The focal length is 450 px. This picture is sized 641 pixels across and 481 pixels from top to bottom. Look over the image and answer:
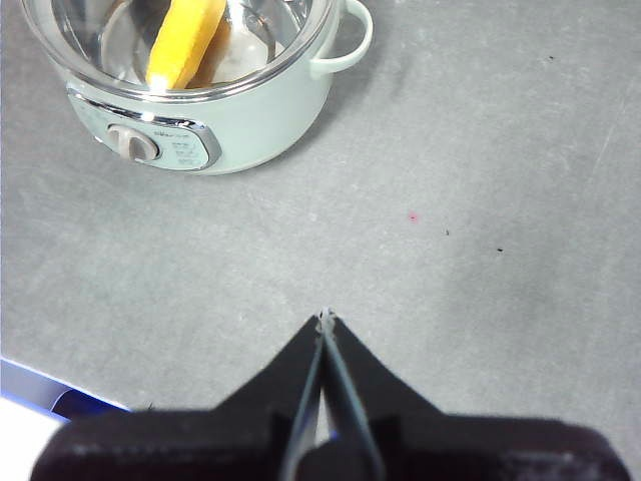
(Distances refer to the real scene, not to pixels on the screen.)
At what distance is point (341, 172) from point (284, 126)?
0.281ft

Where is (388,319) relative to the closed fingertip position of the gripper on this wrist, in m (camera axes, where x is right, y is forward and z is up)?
(0.054, 0.295, -0.045)

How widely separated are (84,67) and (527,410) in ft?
1.486

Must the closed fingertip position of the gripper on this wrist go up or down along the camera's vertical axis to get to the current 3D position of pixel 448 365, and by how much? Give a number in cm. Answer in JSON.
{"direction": "down", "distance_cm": 8.4}

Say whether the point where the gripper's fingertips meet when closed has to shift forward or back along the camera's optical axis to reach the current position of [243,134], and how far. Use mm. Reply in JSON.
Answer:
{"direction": "forward", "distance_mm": 250}

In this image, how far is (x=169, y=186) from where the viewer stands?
44.4 centimetres

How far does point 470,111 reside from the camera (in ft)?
1.607

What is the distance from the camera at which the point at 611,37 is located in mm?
532

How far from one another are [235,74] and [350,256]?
0.212m

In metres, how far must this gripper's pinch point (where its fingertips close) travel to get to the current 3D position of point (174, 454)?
0.073

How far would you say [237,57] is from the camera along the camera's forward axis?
45.2 cm

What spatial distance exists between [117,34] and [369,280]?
33.5cm

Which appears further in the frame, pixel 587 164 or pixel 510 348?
pixel 587 164

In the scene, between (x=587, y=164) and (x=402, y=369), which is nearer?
(x=402, y=369)

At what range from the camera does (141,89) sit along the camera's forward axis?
0.322 m

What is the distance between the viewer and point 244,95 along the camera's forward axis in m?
0.333

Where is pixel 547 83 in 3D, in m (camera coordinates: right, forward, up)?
(0.244, 0.506, 0.173)

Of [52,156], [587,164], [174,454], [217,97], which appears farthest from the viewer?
[587,164]

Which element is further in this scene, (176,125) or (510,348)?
(510,348)

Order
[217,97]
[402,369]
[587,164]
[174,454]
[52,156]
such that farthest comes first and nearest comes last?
1. [587,164]
2. [52,156]
3. [402,369]
4. [217,97]
5. [174,454]

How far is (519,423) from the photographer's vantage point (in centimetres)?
5.8

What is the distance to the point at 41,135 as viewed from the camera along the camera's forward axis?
1.477 ft

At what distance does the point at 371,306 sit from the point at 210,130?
209 mm

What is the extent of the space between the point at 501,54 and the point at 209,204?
0.366 m

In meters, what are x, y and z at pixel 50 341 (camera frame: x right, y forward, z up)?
(-0.241, 0.394, -0.089)

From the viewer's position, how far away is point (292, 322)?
0.412 metres

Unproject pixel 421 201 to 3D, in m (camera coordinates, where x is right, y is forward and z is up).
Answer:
(0.094, 0.455, 0.037)
